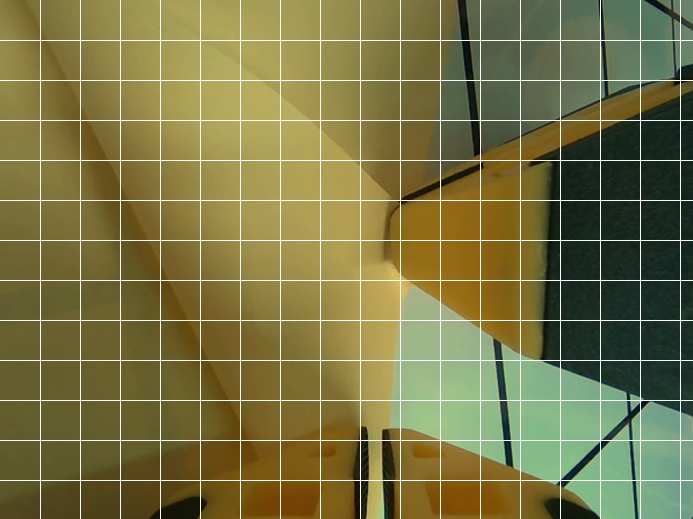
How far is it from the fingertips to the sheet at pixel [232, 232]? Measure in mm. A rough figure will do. 51
